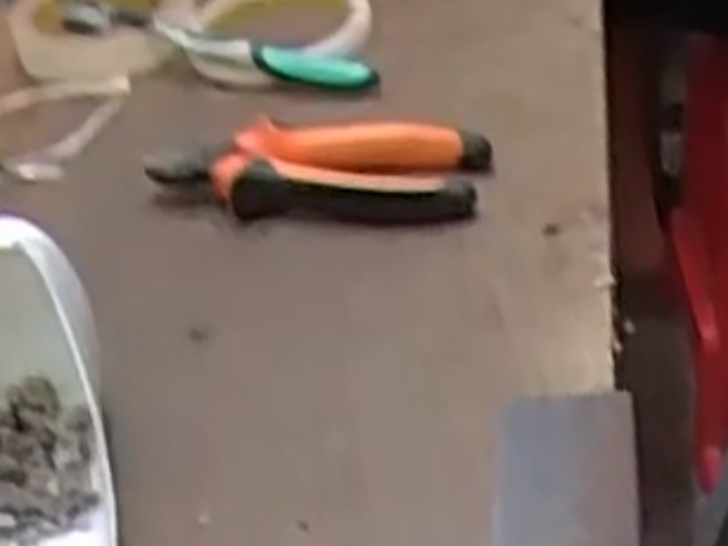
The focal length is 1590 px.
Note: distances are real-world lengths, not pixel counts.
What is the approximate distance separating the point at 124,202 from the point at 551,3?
25.6 centimetres

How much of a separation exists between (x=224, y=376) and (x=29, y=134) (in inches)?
9.48

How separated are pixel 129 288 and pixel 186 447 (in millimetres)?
106

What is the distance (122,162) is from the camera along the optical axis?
0.746 metres

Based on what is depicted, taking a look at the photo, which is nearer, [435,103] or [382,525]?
[382,525]

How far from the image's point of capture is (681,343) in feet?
5.524

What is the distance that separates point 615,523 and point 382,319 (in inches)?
6.39

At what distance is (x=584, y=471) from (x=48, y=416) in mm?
199

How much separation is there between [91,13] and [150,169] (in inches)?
5.89

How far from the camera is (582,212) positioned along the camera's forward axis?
2.195 ft

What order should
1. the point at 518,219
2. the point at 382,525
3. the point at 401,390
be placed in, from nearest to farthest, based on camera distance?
the point at 382,525, the point at 401,390, the point at 518,219

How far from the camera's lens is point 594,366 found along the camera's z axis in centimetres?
59.2

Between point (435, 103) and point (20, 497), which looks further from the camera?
point (435, 103)

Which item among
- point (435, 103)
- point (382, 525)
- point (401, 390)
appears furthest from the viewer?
point (435, 103)

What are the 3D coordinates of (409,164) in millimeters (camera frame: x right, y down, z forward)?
(20, -48, 710)

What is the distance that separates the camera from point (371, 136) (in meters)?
0.726

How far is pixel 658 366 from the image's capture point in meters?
1.677

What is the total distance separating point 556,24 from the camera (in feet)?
2.694

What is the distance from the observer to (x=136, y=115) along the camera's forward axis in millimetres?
837

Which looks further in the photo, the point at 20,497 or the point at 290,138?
the point at 290,138

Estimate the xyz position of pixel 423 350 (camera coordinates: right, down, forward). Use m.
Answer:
(0.023, 0.030, 0.616)

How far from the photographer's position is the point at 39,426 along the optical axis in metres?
0.586

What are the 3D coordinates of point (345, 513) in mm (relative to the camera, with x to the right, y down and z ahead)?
(-7, 84, 553)
